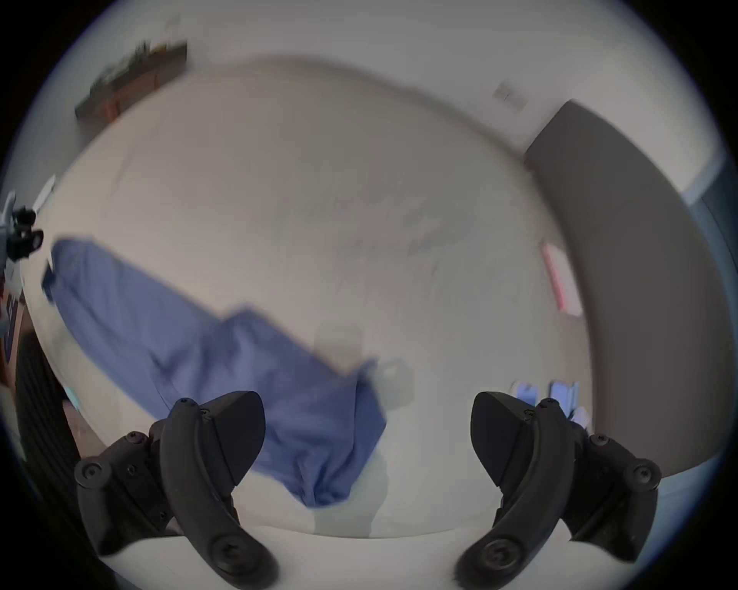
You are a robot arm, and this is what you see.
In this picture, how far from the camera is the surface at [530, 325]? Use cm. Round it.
The depth is 37 cm.
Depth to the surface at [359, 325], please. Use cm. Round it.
About 27 cm.
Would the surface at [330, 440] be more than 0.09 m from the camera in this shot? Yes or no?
Yes.
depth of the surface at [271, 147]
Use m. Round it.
That's 0.36 m.
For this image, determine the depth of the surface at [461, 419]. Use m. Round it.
0.26 m, roughly.
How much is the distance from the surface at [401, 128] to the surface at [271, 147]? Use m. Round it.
It's about 0.40 m.
